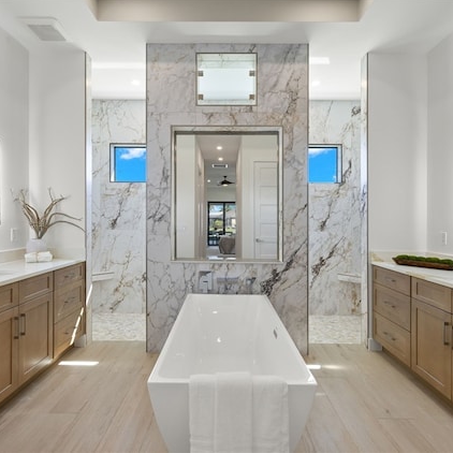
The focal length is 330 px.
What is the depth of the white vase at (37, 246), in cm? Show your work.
Opposite edges: (26, 245), (46, 245)
True size ≈ 18.7 cm
Size in the image = 46 - 26 = 20 px
Distance from the camera = focal length * true size / size in the image = 330 * 18.7 / 20 = 308.6 cm
